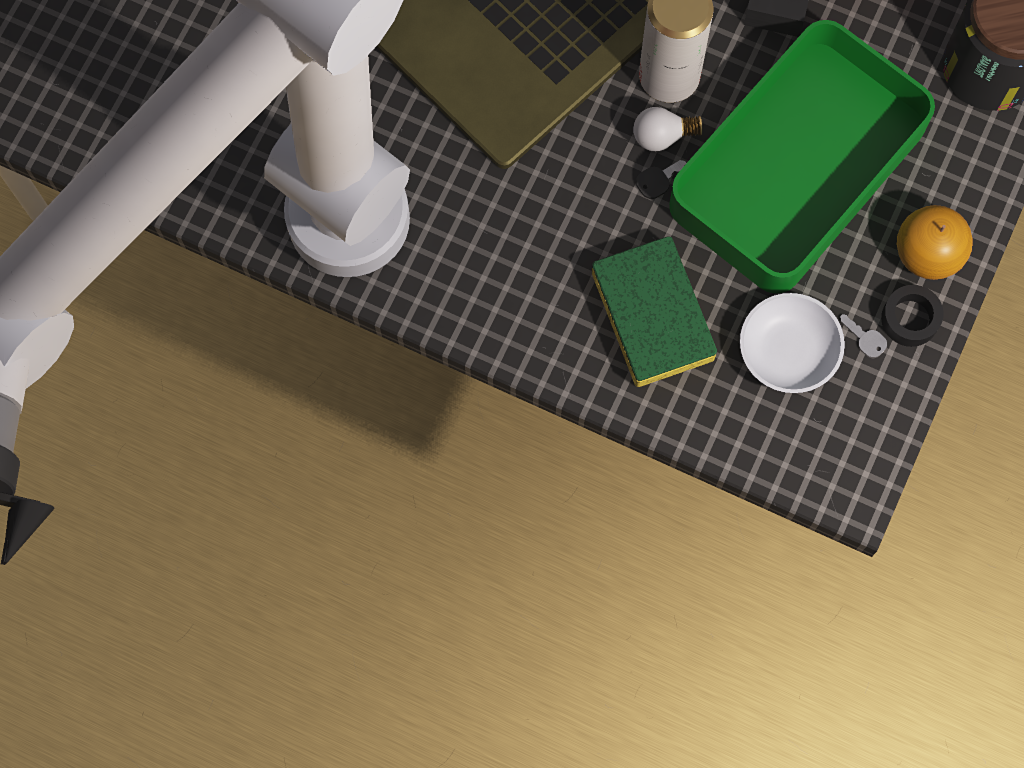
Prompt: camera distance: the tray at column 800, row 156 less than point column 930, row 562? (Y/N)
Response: Y

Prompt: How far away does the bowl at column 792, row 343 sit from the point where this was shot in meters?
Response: 1.62 m

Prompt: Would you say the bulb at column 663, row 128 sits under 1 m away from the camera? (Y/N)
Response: N

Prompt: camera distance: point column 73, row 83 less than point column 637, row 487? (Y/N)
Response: Y

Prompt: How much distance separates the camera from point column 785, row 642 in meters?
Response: 2.39 m

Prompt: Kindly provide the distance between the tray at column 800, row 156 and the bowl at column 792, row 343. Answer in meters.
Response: 0.17 m

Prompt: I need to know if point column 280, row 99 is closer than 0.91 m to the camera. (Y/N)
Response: N

